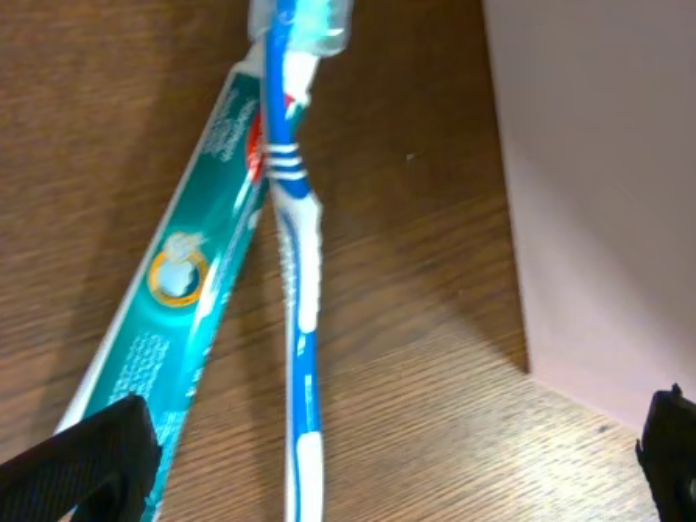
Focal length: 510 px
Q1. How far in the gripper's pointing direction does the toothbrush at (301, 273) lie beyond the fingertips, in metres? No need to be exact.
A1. 0.05 m.

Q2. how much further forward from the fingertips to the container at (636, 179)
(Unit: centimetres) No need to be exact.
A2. 5 cm.

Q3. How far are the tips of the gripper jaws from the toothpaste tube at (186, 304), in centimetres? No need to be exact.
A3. 7 cm.

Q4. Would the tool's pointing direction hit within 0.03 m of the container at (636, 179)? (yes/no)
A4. No.

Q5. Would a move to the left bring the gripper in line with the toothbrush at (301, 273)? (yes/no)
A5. Yes.

